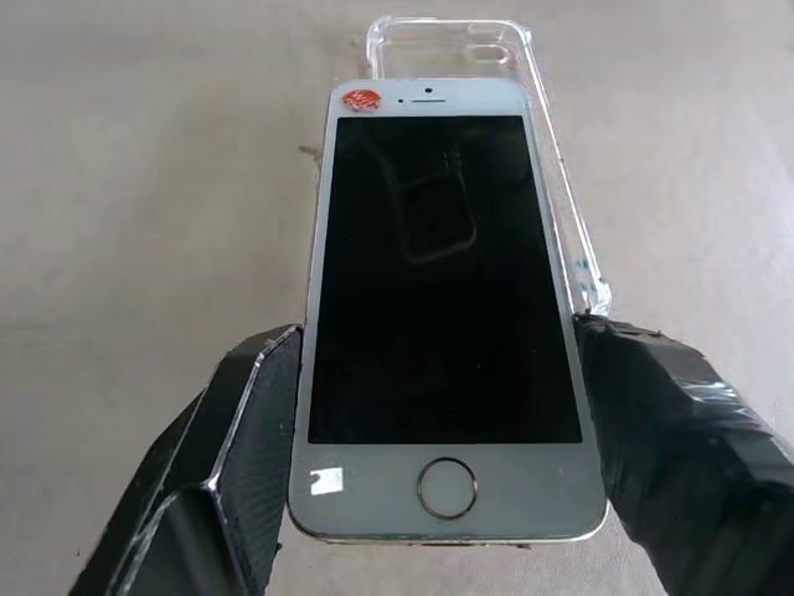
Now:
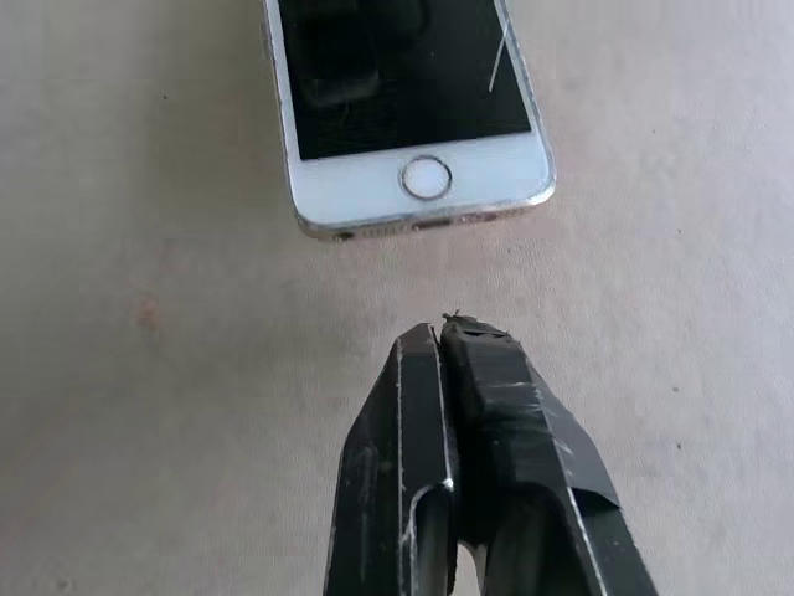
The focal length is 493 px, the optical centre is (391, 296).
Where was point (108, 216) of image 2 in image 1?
hidden
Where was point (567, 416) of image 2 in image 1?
on the gripper
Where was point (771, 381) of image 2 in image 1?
out of view
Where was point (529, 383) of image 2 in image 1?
on the gripper
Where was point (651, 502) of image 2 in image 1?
out of view
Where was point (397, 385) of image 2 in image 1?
on the gripper
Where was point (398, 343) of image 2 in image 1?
on the gripper
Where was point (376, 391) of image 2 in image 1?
on the gripper
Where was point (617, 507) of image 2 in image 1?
on the gripper
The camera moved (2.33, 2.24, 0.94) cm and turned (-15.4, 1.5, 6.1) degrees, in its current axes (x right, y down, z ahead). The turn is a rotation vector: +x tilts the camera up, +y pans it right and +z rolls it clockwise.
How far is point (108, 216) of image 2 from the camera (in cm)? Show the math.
Same point in image 1: hidden, so can't triangulate
Depth by eye ≈ 12.3 cm
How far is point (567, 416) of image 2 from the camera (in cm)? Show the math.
Same point in image 1: it moves with the camera, so can't triangulate
Depth by eye ≈ 6.5 cm
